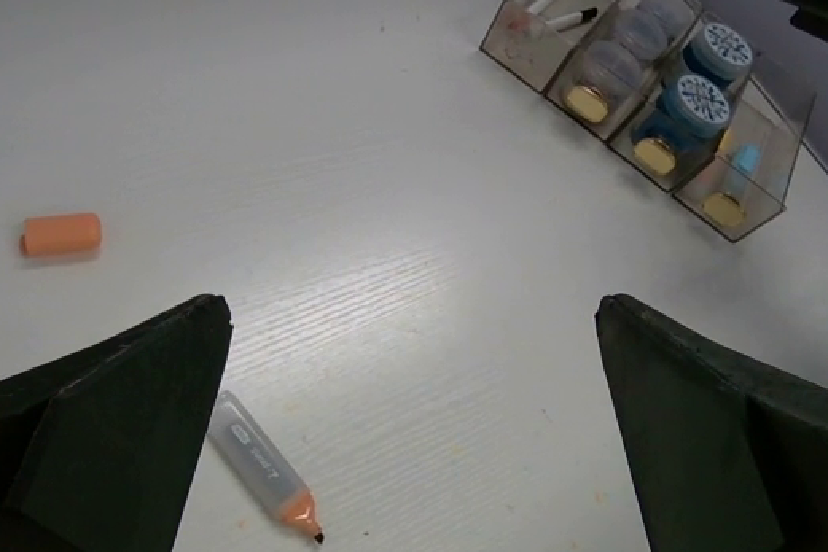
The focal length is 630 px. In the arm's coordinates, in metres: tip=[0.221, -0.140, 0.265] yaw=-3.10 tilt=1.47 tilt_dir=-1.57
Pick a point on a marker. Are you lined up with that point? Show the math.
Marker: at (252, 455)
Where the gripper would land if lowered straight down: (279, 494)
Gap right in the picture ≈ -0.017 m
Gap up in the picture ≈ 0.020 m
Picture right, in the arm's axes = (cos(yaw), sin(yaw)) = (cos(-3.10), sin(-3.10)) = (-0.999, -0.042)
Picture up, in the arm's axes = (-sin(yaw), cos(yaw)) = (0.042, -0.999)
Move = gap right · picture right + gap up · picture up = -0.017 · (-0.999, -0.042) + 0.020 · (0.042, -0.999) = (0.018, -0.019) m
Target = tip + move = (0.221, -0.140) + (0.018, -0.019) = (0.239, -0.159) m
Length of the move = √(0.018² + (-0.019)²) = 0.026 m
Lined up (within 0.02 m)? 0.026 ≥ 0.02, so no
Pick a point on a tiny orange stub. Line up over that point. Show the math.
Tiny orange stub: at (75, 233)
Where the gripper would land if lowered straight down: (279, 494)
Gap right in the picture ≈ -0.140 m
Gap up in the picture ≈ 0.137 m
Picture right, in the arm's axes = (cos(yaw), sin(yaw)) = (cos(-3.10), sin(-3.10)) = (-0.999, -0.042)
Picture up, in the arm's axes = (-sin(yaw), cos(yaw)) = (0.042, -0.999)
Move = gap right · picture right + gap up · picture up = -0.140 · (-0.999, -0.042) + 0.137 · (0.042, -0.999) = (0.146, -0.131) m
Target = tip + move = (0.221, -0.140) + (0.146, -0.131) = (0.367, -0.271) m
Length of the move = √(0.146² + (-0.131)²) = 0.196 m
Lined up before the move (within 0.02 m)? 0.196 ≥ 0.02, so no
